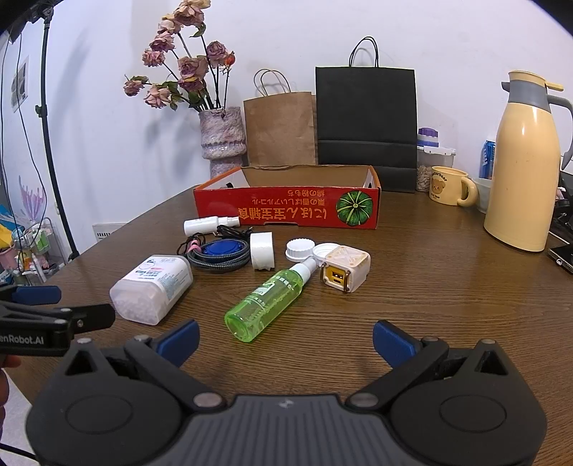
- Estimate the camera's range to the spot at (342, 211).
(A) 42 cm
(B) 28 cm
- A
- The spot at (198, 147) or the spot at (267, 352), which one's closer?
(A) the spot at (267, 352)
(B) the spot at (198, 147)
- A
- If you measured from the camera, would the spot at (475, 149) or the spot at (174, 185) be closer?
(A) the spot at (174, 185)
(B) the spot at (475, 149)
- B
- Could you estimate how far the spot at (329, 189) is from the camera?
(A) 24 cm
(B) 14 cm
(C) 41 cm
- C
- Tell me the distance between the spot at (475, 149) and the spot at (174, 185).
(A) 54 cm
(B) 105 cm
- B
